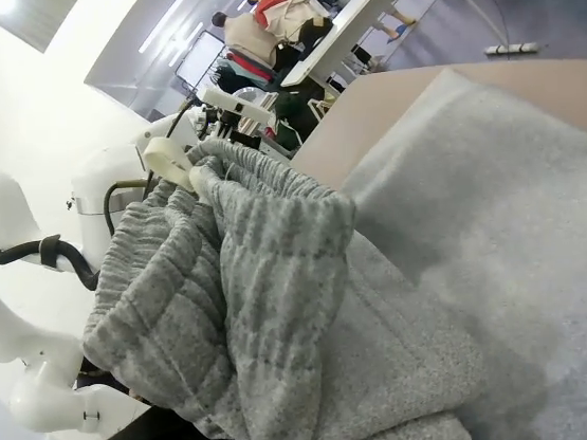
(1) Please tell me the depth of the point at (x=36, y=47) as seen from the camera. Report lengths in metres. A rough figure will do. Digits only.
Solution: 3.1
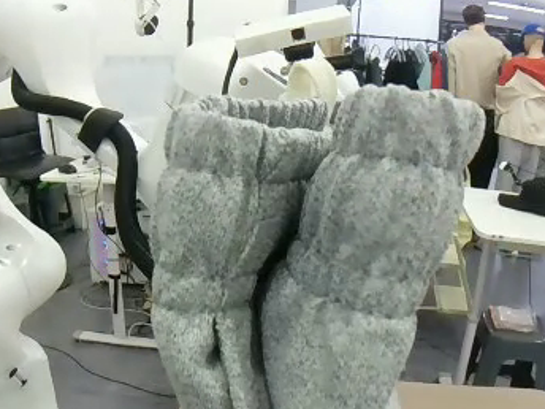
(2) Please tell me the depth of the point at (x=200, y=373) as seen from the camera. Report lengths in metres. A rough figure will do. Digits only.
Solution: 0.1
